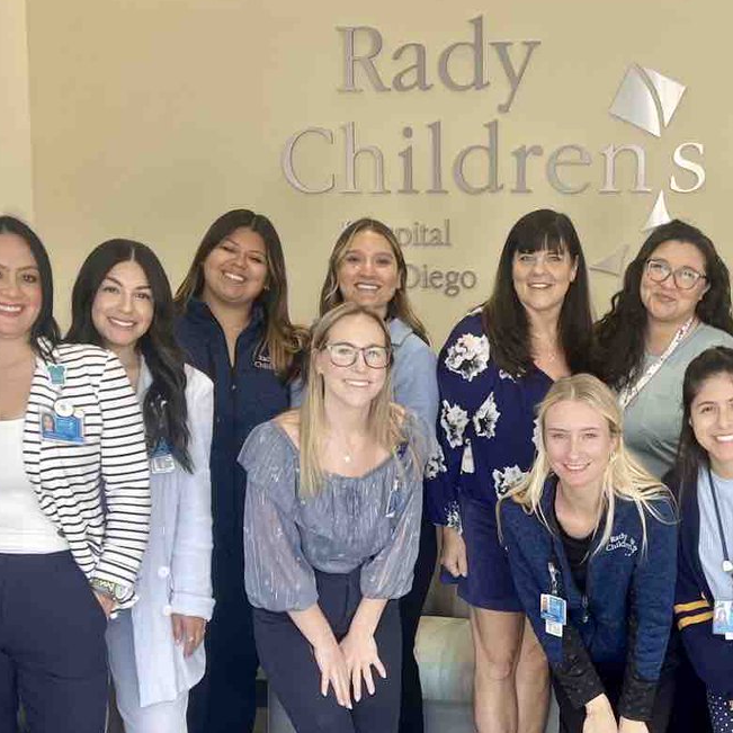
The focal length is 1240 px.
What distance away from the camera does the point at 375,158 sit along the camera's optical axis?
17.4 feet

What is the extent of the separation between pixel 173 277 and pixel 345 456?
2.78m

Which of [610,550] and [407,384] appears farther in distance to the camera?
[407,384]

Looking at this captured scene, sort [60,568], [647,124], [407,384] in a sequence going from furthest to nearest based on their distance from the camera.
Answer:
[647,124] > [407,384] > [60,568]

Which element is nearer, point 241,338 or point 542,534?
point 542,534

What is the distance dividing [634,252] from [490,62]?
0.99 meters

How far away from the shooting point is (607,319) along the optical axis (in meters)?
3.50

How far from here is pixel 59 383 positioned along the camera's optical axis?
261cm

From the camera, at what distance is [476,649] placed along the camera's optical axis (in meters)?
3.38

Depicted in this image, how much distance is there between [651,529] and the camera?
290 centimetres

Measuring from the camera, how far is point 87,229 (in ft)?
18.6

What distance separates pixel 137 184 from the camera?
558cm

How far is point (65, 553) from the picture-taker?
8.58 ft

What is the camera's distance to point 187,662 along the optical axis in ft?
9.70

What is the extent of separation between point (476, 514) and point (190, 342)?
913 mm

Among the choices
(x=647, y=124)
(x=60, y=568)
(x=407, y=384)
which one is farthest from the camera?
(x=647, y=124)

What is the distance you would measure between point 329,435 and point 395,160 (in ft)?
8.17

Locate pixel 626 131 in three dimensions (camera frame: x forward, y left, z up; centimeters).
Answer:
(506, -106, 96)

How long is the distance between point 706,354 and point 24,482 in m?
1.61

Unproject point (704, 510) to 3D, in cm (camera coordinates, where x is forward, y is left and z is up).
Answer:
(300, -83, -35)

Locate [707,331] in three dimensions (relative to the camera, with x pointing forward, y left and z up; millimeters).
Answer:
(3358, -934, 96)

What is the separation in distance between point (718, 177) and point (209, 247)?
7.99 feet

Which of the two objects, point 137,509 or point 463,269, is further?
point 463,269
